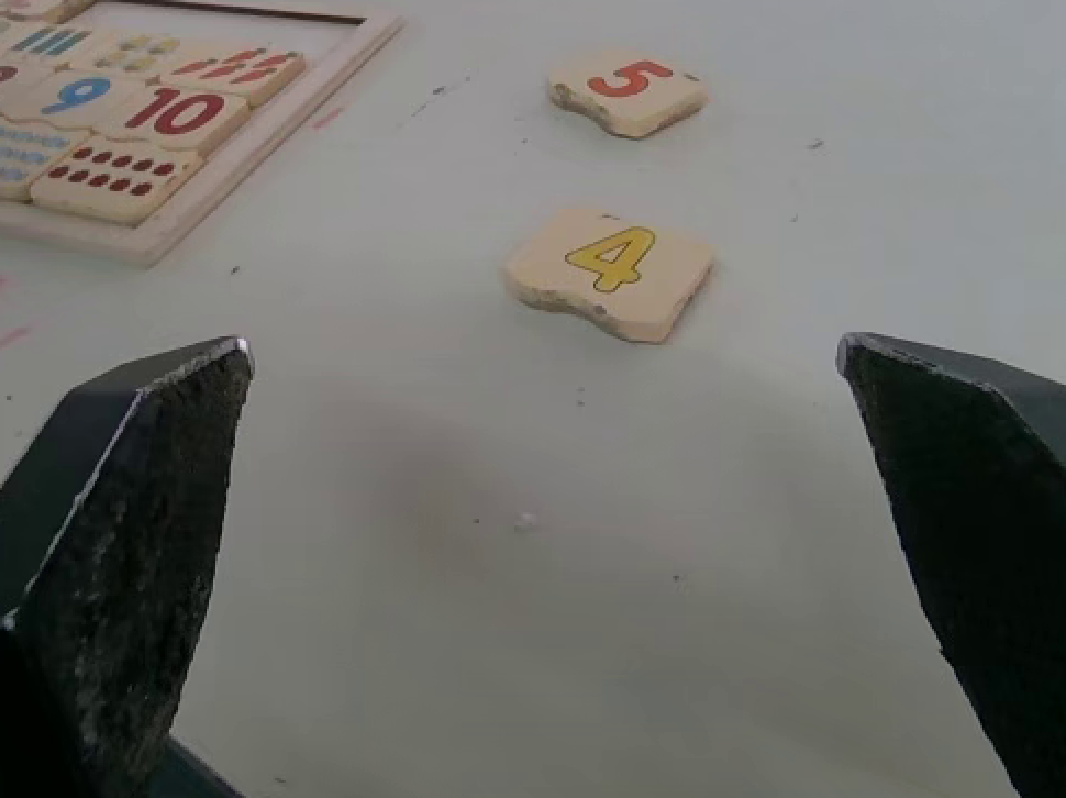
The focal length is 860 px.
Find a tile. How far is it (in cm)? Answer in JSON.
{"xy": [605, 269], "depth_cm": 16.7}
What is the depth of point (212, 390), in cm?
9.0
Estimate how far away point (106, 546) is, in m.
0.07
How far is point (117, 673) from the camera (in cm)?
6.6
